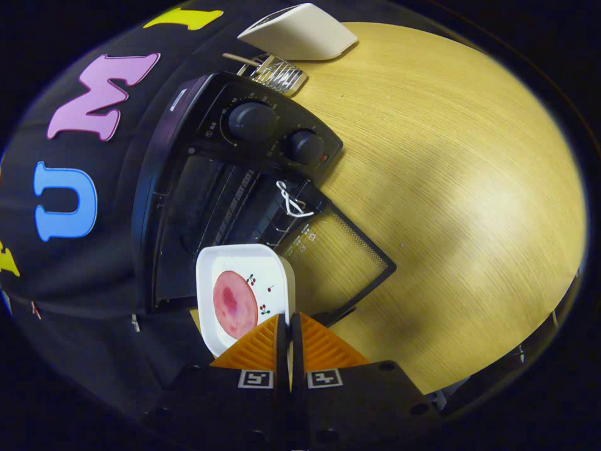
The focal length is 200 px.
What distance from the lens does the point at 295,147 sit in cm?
17.1

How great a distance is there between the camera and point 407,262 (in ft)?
0.646

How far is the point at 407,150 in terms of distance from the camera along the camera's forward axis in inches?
7.30

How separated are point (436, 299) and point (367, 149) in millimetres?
209

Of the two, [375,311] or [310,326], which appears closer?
[310,326]

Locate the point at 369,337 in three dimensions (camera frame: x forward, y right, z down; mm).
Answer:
(218, 91, 164)

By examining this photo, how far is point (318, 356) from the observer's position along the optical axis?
0.083 metres

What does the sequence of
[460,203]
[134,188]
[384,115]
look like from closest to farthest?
[460,203]
[384,115]
[134,188]

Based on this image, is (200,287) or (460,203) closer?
(460,203)

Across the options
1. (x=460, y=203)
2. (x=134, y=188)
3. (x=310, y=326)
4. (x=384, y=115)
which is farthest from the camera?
(x=134, y=188)

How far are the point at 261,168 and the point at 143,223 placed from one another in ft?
0.402

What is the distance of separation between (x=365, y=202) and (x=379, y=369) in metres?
0.196

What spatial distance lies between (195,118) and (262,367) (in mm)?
173

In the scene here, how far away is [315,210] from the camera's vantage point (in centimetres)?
22.5

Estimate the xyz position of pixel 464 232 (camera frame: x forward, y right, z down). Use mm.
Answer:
(155, 163, 6)

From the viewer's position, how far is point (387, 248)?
8.32 inches

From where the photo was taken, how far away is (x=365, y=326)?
22.2 centimetres

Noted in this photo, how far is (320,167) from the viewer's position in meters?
0.223

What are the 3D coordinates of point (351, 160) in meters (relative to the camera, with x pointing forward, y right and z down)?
(0.229, 0.061, -0.090)

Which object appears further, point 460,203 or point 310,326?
point 460,203

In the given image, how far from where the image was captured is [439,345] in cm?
16.2

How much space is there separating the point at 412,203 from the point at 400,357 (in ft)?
0.727

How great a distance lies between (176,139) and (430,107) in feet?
0.830
